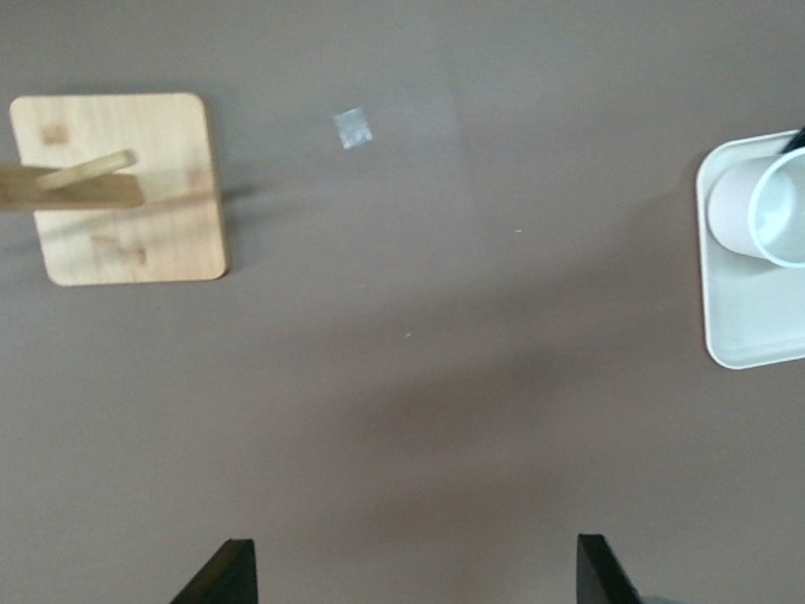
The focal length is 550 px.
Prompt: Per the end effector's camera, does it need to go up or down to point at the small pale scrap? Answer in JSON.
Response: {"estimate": "up"}

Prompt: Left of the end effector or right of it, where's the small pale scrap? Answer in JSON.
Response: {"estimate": "left"}

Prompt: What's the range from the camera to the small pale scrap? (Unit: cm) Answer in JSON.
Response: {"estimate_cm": 47.9}

